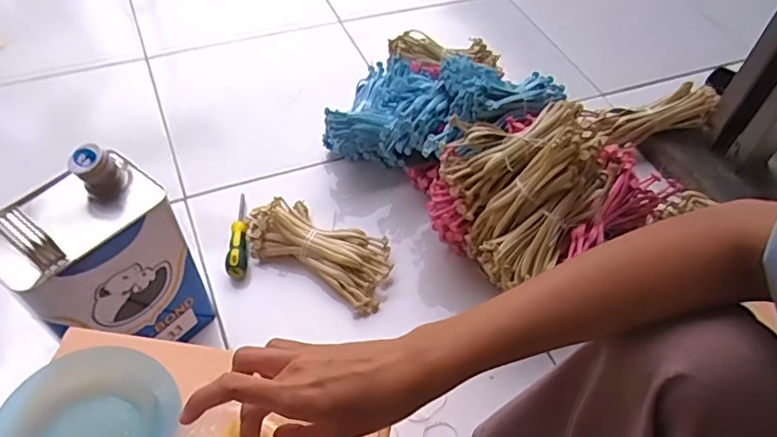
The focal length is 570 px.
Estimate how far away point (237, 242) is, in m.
0.838
